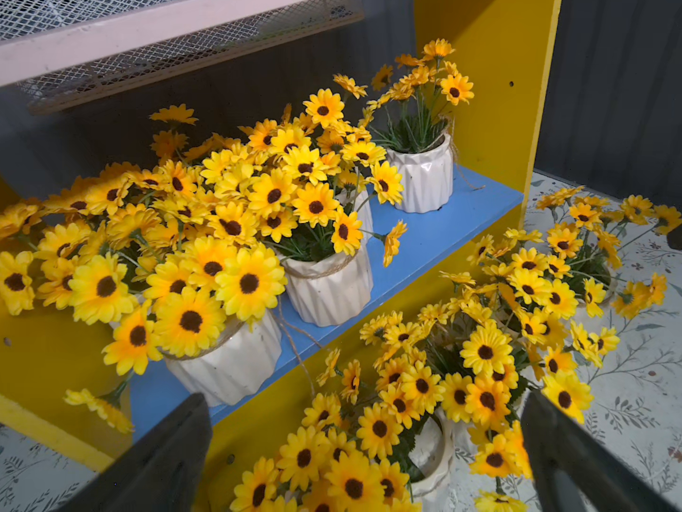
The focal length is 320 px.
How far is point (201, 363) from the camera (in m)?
0.242
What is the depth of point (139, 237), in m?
0.249
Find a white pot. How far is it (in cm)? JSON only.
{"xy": [425, 168], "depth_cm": 39.1}
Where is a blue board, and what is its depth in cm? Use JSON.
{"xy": [441, 230], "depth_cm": 39.4}
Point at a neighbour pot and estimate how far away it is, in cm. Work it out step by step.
Position in the image: (327, 287)
Opposite edges: (288, 295), (372, 281)
Apparent size = √((372 - 288)² + (295 - 281)²) = 85 px
Actual size ≈ 8.3 cm
Depth = focal length · actual size / apparent size = 320 · 8.3 / 85 = 31.2 cm
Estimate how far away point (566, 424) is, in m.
0.077
